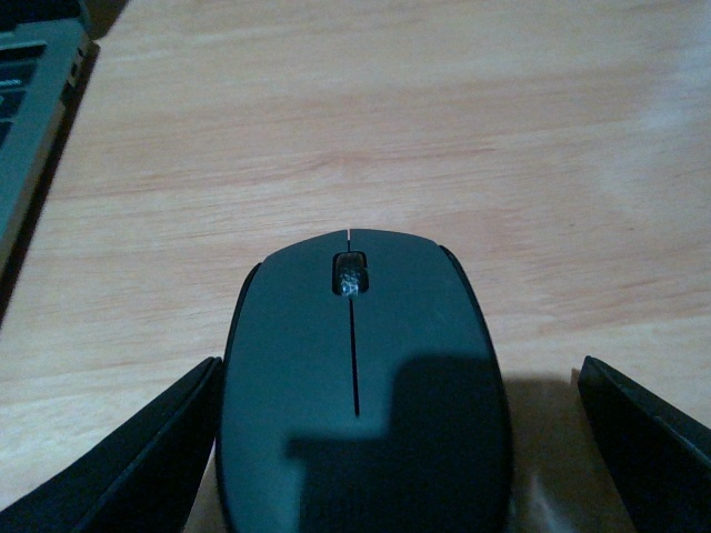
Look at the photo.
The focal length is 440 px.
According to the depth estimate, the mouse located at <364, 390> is three inches from the camera.
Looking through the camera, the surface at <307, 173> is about six inches away.
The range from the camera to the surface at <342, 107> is seven inches.
